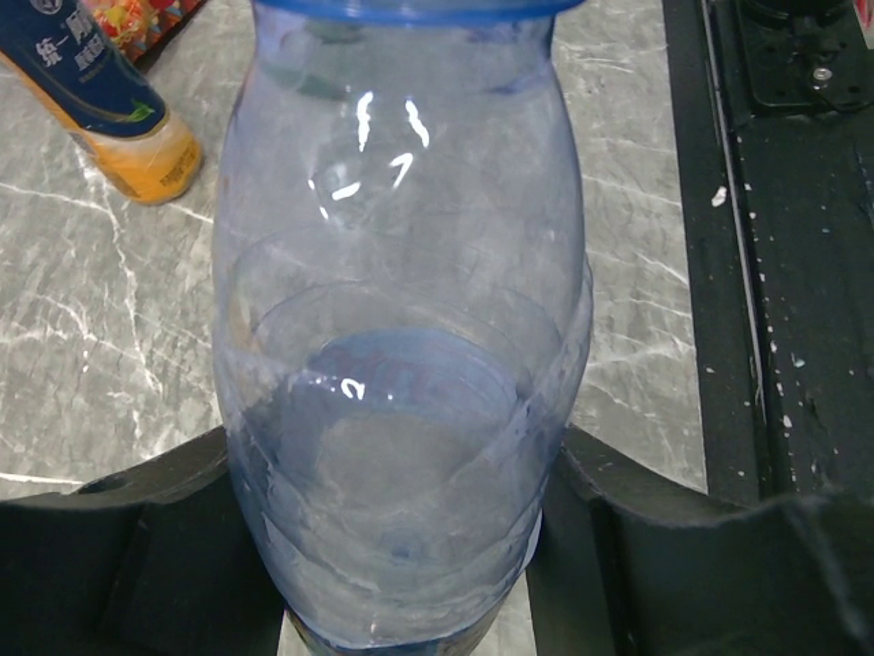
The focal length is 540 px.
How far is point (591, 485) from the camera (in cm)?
8.0
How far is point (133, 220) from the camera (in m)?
0.387
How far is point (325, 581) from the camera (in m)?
0.098
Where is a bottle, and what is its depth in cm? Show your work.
Location: (104, 103)
Opposite edges: (62, 125), (129, 64)
Apparent span = √((129 − 62)² + (125 − 64)²) = 91 px
Real span ≈ 5.4 cm
Depth = focal length × real span ÷ apparent span = 540 × 5.4 ÷ 91 = 32.0 cm
